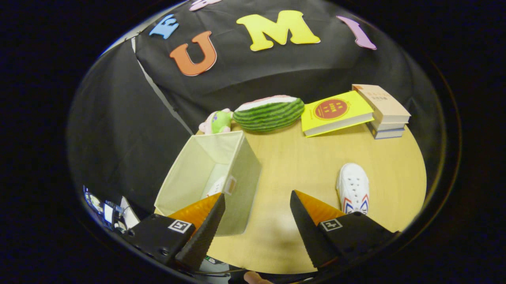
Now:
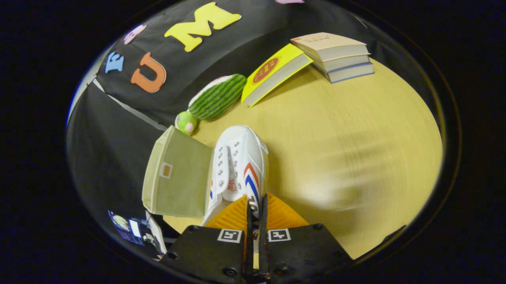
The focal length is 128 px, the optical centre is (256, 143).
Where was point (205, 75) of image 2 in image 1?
[255, 83]
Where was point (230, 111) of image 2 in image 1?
[280, 132]
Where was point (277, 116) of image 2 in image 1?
[335, 154]
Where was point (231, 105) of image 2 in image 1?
[285, 126]
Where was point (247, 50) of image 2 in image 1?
[308, 76]
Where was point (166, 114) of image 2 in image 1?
[188, 104]
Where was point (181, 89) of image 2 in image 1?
[222, 86]
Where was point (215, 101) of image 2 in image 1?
[276, 118]
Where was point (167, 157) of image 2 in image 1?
[234, 169]
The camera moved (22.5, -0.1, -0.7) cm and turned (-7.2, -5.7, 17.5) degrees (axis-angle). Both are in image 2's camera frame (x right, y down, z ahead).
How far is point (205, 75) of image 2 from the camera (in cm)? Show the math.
Match in image 1: (255, 83)
Lens distortion: too large to triangulate
Depth ≈ 58.0 cm
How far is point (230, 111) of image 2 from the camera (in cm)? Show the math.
Match in image 1: (280, 132)
Lens distortion: too large to triangulate
Depth ≈ 50.3 cm
